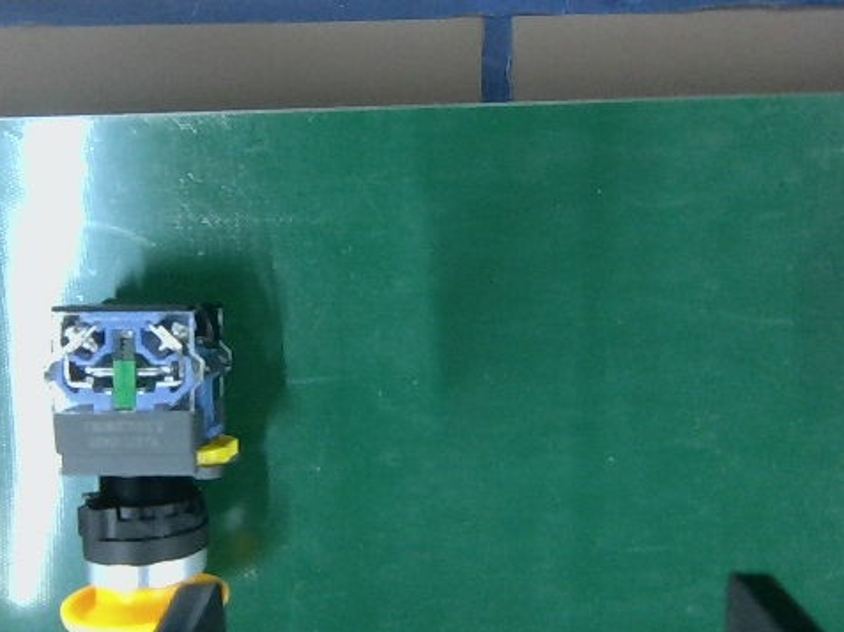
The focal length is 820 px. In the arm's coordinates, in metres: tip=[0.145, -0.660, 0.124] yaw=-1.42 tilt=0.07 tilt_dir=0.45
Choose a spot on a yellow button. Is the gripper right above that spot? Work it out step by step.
Yellow button: pixel (130, 455)
Where the gripper would land: (459, 511)
Offset right in the image ≈ -0.079 m
Offset up in the image ≈ 0.020 m
Image right, in the arm's axes = (cos(yaw), sin(yaw)) = (cos(-1.42), sin(-1.42)) = (0.150, -0.989)
Image up, in the arm's axes = (-sin(yaw), cos(yaw)) = (0.989, 0.150)
Move = offset right * image right + offset up * image up = -0.079 * (0.150, -0.989) + 0.020 * (0.989, 0.150) = (0.008, 0.081) m
Goal = tip + move = (0.145, -0.660) + (0.008, 0.081) = (0.153, -0.579) m
Distance to move = sqrt(0.008^2 + 0.081^2) = 0.081 m
Lined up (within 0.02 m)? 0.081 >= 0.02, so no
